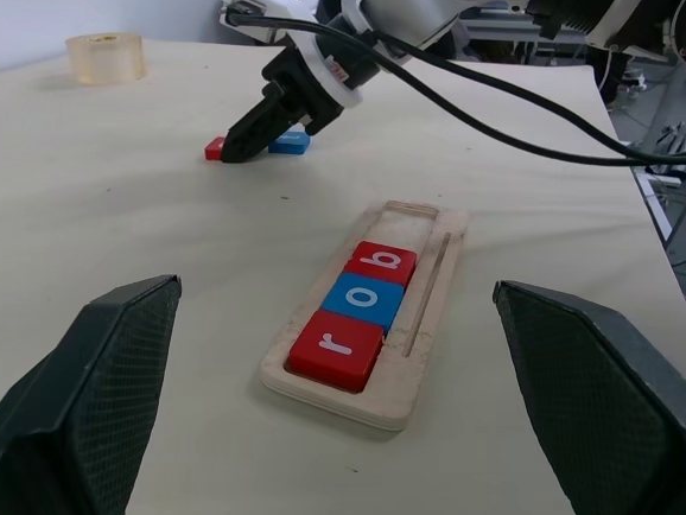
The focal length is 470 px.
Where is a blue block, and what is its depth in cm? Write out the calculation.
Location: (368, 299)
Edge pixels: (333, 286), (396, 310)
Apparent size = sqrt((396 - 333)^2 + (310 - 286)^2) = 67 px
True size ≈ 3.0 cm
Depth = focal length * true size / apparent size = 470 * 3.0 / 67 = 21.0 cm
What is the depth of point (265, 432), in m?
0.16
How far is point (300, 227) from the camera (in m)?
0.28
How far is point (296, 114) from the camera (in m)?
0.34
